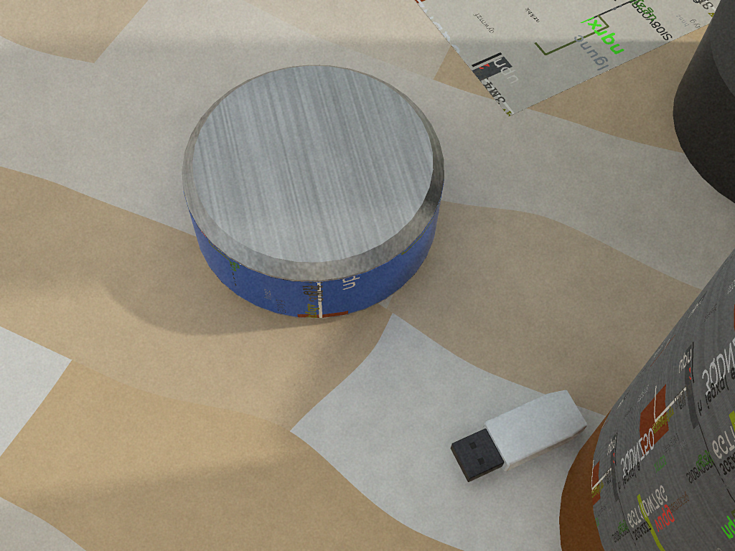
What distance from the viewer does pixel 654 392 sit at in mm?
186

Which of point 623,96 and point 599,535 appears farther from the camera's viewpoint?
point 623,96

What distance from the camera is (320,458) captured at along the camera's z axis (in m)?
0.27

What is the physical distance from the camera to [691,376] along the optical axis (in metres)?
0.16

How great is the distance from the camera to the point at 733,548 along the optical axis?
16.0 cm

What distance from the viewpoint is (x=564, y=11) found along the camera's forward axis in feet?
1.20

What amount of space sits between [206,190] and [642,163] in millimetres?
162

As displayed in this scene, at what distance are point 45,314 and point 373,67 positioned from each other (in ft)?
0.51

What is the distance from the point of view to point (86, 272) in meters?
0.30

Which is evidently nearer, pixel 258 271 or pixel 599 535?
pixel 599 535

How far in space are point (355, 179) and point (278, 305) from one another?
0.156 ft

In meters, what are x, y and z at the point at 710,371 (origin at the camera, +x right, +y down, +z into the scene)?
(0.060, 0.017, 0.155)

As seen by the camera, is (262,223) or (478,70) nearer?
(262,223)

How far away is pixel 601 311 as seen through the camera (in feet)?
0.98

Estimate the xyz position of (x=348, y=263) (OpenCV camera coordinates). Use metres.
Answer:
(-0.006, -0.004, 0.268)

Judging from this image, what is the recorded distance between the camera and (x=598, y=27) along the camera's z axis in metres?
0.36

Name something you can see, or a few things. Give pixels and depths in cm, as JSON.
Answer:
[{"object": "can", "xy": [314, 190], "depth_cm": 27.8}]

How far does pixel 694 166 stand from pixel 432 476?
15.4cm
